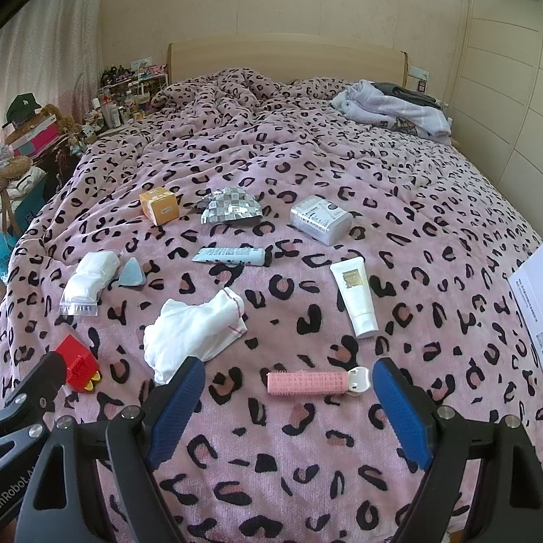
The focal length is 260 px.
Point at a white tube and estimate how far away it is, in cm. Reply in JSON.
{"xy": [355, 295], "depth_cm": 30.8}
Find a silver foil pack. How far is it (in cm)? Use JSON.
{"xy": [230, 206], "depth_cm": 38.7}
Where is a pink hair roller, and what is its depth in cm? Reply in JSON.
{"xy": [307, 382], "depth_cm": 24.7}
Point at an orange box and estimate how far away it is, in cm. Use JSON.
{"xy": [159, 206], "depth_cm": 37.2}
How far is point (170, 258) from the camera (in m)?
0.355
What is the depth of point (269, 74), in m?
1.250
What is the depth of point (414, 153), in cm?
69.7
